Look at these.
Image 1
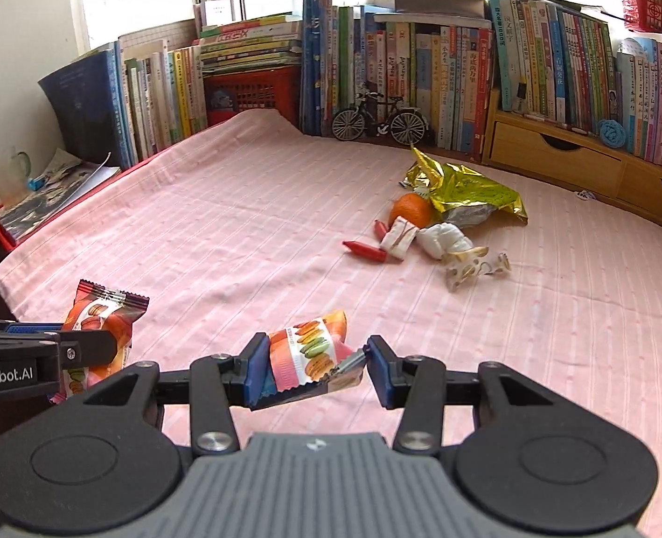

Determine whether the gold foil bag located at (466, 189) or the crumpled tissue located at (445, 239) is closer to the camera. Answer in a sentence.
That's the crumpled tissue.
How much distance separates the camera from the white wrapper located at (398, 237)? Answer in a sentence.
It's roughly 336 millimetres from the lens.
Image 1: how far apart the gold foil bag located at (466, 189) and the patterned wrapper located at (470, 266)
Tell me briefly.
About 125 millimetres apart.
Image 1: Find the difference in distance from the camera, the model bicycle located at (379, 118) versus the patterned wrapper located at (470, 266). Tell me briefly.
Roughly 293 millimetres farther from the camera.
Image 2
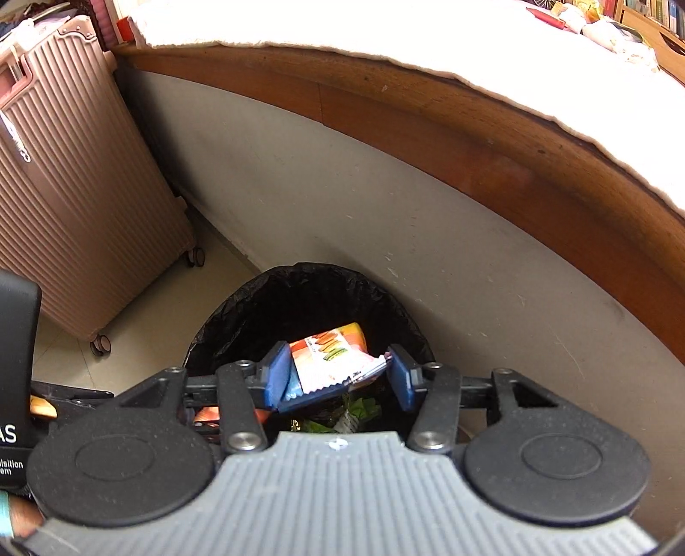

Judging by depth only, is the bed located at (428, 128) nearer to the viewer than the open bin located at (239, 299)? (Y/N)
Y.
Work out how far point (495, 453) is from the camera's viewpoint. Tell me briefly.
Looks like 49 millimetres.
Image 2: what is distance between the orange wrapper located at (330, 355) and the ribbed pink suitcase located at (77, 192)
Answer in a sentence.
It comes to 671 millimetres.
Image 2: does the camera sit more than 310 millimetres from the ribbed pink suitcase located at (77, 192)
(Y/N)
Y.
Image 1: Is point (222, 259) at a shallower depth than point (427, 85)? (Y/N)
Y.
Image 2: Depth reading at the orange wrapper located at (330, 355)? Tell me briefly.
About 138 millimetres.
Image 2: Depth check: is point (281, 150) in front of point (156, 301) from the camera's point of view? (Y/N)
Y.
